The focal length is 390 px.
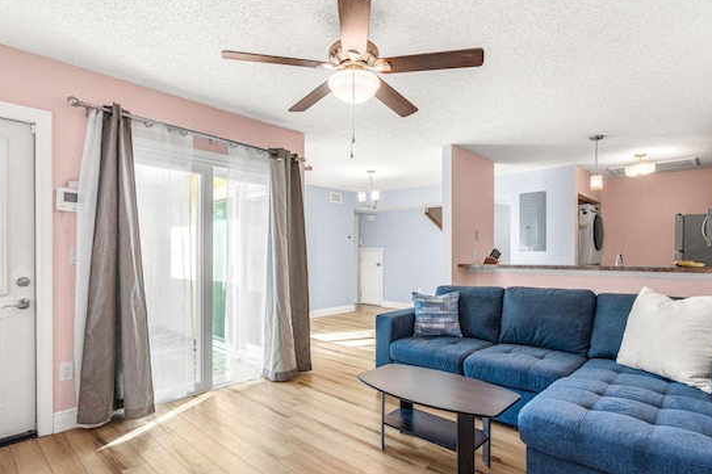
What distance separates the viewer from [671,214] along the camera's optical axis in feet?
19.9

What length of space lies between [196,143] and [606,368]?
356 centimetres

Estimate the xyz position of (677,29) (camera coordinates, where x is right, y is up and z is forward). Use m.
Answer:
(1.85, 1.19, 2.26)

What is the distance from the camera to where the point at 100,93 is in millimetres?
2960

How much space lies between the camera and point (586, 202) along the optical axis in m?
6.23

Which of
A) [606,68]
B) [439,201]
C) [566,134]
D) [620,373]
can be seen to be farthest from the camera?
[439,201]

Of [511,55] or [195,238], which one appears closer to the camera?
[511,55]

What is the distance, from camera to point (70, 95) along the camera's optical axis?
283 centimetres

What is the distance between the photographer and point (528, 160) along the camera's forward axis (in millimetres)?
5480

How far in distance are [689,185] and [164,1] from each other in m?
7.18

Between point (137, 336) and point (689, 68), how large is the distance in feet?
14.2

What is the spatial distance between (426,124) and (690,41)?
208 centimetres

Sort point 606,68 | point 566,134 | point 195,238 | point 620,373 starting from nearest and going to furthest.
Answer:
point 620,373 < point 606,68 < point 195,238 < point 566,134

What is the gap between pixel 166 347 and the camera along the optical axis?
10.2 ft

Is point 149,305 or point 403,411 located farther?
point 149,305

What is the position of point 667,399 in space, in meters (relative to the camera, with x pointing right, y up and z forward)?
(1.55, -0.81, 1.89)

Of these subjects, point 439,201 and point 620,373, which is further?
point 439,201

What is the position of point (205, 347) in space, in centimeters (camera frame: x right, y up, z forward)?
(-131, -97, 345)

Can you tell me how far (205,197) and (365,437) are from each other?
236 cm

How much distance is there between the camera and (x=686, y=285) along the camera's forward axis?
3.41 metres

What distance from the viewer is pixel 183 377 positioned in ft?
10.5

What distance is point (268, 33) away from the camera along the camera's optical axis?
2424mm

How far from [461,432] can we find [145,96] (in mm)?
3285
